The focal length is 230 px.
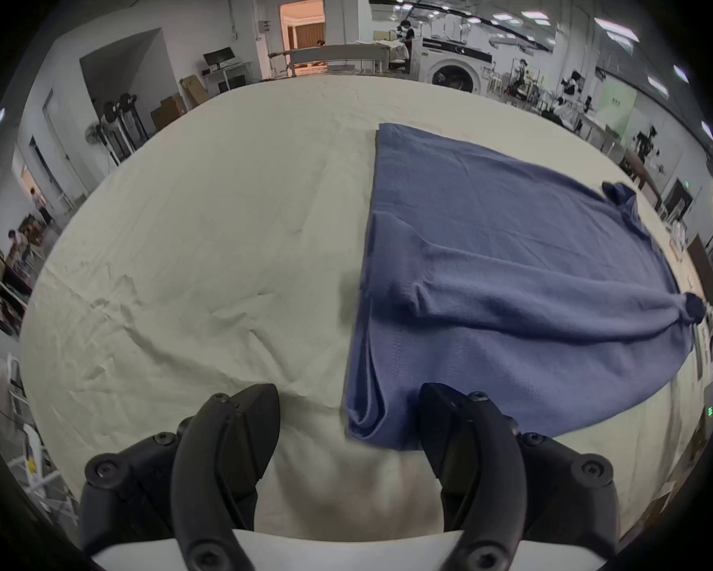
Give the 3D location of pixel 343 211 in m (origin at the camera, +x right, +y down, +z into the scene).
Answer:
(-0.009, -0.053, 0.158)

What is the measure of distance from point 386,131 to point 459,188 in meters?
0.117

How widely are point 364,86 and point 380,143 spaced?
1.216 feet

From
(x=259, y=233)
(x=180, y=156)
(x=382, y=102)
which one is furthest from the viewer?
(x=382, y=102)

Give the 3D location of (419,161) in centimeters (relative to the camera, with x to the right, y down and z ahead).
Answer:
(6.3, -12.1, 19.6)

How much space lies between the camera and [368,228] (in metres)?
0.149

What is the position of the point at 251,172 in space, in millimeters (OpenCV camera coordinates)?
(-103, -112, 191)

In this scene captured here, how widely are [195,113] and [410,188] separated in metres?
0.725

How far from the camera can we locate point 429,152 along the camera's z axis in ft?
0.676

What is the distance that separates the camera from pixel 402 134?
22.2cm

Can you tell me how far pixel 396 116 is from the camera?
278mm

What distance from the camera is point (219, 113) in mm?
371

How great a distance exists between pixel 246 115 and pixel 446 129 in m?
0.362

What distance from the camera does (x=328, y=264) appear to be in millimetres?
136

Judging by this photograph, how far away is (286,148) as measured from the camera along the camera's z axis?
0.712 feet

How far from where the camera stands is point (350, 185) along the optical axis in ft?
0.574

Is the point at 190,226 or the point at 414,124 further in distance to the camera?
the point at 414,124

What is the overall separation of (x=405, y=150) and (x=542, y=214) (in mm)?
155

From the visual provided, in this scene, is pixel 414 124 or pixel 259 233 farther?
pixel 414 124

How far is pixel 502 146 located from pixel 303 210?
1.010 feet

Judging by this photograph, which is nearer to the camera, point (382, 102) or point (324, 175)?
point (324, 175)

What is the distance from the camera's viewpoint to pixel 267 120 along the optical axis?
283 millimetres

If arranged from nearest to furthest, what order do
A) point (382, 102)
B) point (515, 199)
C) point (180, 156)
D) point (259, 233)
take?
point (259, 233)
point (515, 199)
point (180, 156)
point (382, 102)
